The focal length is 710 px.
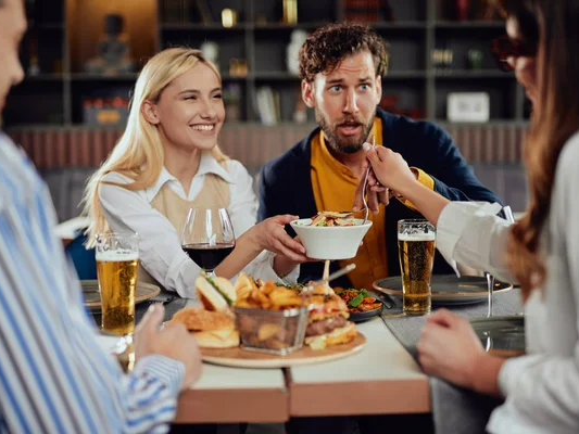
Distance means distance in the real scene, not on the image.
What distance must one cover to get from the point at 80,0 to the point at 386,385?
19.1 feet

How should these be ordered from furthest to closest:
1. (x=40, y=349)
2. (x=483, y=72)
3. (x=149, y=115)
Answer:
(x=483, y=72), (x=149, y=115), (x=40, y=349)

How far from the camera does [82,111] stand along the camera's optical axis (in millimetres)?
6114

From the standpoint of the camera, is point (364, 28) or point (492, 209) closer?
point (492, 209)

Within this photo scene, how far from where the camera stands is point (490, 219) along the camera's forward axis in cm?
130

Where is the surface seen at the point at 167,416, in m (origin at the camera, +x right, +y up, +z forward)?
(-0.16, -0.26, 0.92)

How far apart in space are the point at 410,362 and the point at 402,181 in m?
0.56

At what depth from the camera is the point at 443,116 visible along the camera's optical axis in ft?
20.3

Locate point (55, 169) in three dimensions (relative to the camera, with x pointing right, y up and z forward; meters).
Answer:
(-1.85, 0.37, 5.65)

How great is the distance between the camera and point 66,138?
5.74 meters

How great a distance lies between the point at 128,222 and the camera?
2.05 m

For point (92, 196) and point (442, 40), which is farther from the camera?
point (442, 40)

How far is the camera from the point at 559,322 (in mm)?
950

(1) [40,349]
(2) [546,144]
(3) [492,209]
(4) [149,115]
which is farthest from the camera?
(4) [149,115]

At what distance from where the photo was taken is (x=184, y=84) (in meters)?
2.28

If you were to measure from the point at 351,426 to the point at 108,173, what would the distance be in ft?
4.00

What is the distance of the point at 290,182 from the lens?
248cm

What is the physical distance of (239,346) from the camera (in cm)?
122

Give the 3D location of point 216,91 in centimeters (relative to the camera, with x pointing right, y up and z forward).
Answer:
(-24, 42, 236)

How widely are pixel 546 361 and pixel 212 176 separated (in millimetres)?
1599

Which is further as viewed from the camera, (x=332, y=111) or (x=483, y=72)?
(x=483, y=72)

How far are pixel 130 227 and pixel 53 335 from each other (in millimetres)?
1298

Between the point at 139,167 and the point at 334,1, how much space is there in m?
4.16
